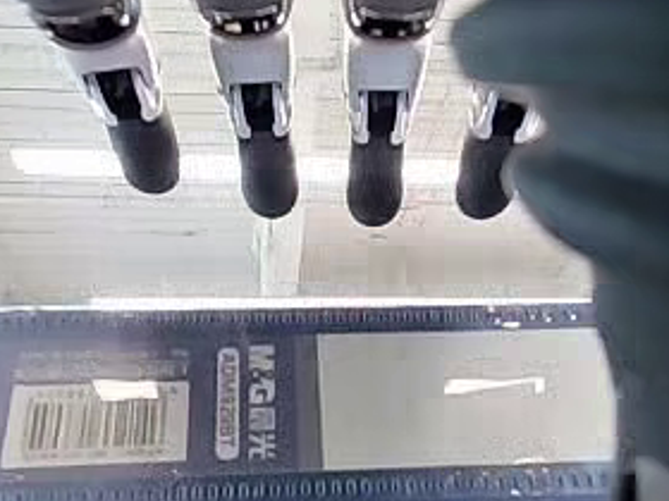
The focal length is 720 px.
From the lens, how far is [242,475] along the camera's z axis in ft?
0.454

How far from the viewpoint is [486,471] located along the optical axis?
0.466 feet

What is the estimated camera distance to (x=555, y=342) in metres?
0.154

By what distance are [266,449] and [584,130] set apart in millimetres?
107

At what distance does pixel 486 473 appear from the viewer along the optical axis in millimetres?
142

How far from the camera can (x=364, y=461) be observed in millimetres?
141

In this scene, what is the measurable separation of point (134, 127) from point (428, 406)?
0.078m

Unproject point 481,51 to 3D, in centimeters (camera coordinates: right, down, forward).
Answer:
(1.1, -1.4, 5.4)

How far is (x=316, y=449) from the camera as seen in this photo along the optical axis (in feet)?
0.465

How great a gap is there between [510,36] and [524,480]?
112 millimetres

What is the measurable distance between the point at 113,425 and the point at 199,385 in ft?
0.060

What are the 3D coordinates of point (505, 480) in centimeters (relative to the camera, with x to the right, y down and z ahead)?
(3.5, 4.6, 14.1)

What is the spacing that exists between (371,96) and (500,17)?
0.326 feet

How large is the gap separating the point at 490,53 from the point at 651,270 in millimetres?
19

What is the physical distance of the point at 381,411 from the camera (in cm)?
14.6

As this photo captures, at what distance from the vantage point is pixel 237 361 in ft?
0.485

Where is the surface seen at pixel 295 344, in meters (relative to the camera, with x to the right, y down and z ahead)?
(-0.008, 0.020, 0.150)

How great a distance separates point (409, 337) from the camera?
153mm
